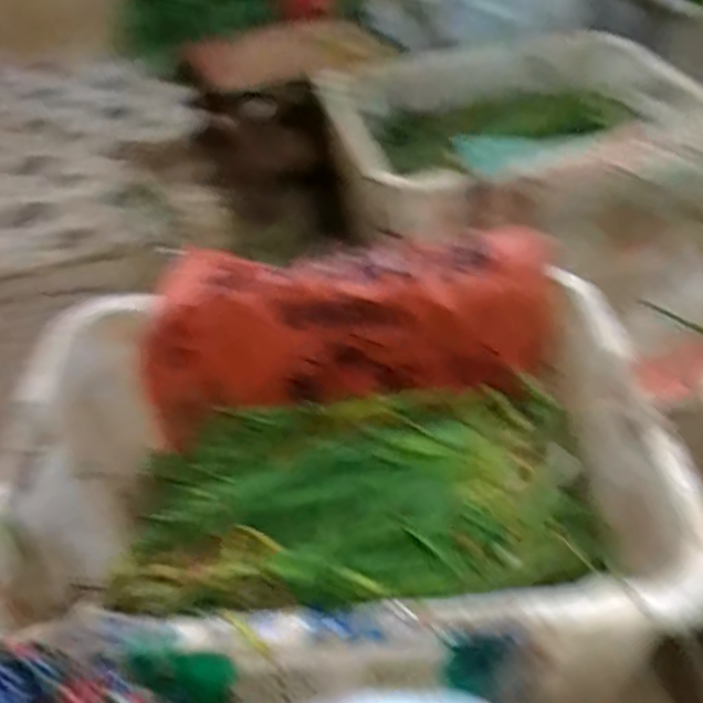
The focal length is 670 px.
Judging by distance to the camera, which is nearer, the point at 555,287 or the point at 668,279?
the point at 555,287

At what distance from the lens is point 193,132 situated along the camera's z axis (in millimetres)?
2141

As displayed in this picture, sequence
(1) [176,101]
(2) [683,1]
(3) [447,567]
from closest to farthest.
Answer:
(3) [447,567] < (2) [683,1] < (1) [176,101]

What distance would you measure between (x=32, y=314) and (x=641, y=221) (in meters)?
1.38

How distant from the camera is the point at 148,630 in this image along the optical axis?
1.831ft

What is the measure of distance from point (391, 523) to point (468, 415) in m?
0.20

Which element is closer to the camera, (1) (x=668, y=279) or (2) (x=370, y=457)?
(2) (x=370, y=457)

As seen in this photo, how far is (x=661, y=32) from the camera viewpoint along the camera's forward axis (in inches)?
64.02

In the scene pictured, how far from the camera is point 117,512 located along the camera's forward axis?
98.1 centimetres

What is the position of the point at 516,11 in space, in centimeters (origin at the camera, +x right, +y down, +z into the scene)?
(45.7, -94.0, 186.5)

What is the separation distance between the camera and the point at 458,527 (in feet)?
2.70

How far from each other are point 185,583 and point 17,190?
1595 millimetres

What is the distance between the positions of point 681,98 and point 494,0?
621 millimetres

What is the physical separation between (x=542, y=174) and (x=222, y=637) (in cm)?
91.0

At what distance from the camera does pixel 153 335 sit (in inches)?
36.99

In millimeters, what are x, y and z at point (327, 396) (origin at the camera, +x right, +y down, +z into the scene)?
(-35, 66, 998)

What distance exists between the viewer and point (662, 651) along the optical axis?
0.87m

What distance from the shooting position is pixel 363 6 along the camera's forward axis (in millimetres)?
1805

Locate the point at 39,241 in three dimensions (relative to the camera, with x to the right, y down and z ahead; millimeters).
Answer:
(-823, -290, 1777)

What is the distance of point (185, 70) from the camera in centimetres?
247.2

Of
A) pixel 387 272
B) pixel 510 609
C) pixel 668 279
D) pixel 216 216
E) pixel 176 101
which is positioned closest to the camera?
pixel 510 609

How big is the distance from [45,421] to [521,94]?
1302 mm

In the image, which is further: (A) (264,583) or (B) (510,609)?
(A) (264,583)
